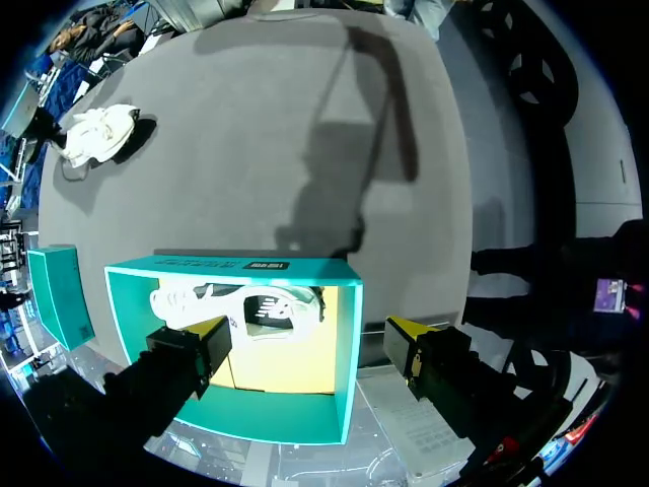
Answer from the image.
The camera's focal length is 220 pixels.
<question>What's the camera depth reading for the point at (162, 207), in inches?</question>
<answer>It's 13.1 inches away.</answer>
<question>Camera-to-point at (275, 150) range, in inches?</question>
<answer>Its depth is about 13.0 inches.</answer>
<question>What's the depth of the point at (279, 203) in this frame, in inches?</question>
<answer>The point at (279, 203) sits about 13.4 inches away.</answer>
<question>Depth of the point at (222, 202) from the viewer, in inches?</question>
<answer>13.2 inches or so.</answer>
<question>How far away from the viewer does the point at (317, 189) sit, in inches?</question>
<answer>13.4 inches or so.</answer>
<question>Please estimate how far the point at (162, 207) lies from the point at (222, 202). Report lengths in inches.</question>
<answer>roughly 5.4 inches</answer>
